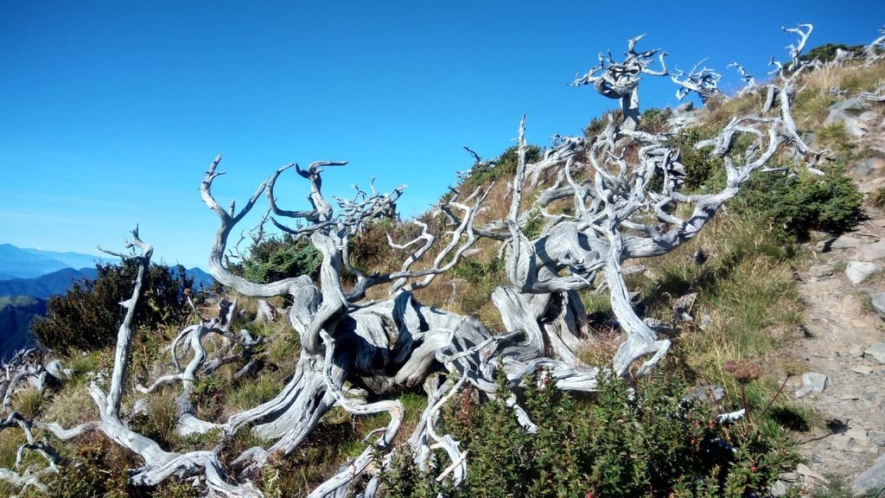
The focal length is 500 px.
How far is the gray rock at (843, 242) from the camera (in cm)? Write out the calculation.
Edge pixels: (830, 244), (860, 242)
Real size ≈ 41.0 cm
Size in the image = √((860 - 830)² + (244 - 242)²) = 30 px
Depth = focal length · real size / size in the image = 500 · 41.0 / 30 = 683.3 cm
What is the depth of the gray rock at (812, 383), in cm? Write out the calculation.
Edge pixels: (796, 391), (830, 384)
Real size ≈ 31.1 cm
Size in the image = √((830 - 796)² + (391 - 384)²) = 35 px
Depth = focal length · real size / size in the image = 500 · 31.1 / 35 = 444.3 cm
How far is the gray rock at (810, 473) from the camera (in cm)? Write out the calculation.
Edge pixels: (796, 466), (827, 481)
Real size ≈ 23.8 cm
Size in the image = √((827 - 796)² + (481 - 466)²) = 34 px
Depth = focal length · real size / size in the image = 500 · 23.8 / 34 = 350.0 cm
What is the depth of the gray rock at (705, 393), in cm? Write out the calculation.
Edge pixels: (687, 392), (725, 394)
Real size ≈ 31.9 cm
Size in the image = √((725 - 687)² + (394 - 392)²) = 38 px
Depth = focal length · real size / size in the image = 500 · 31.9 / 38 = 419.7 cm
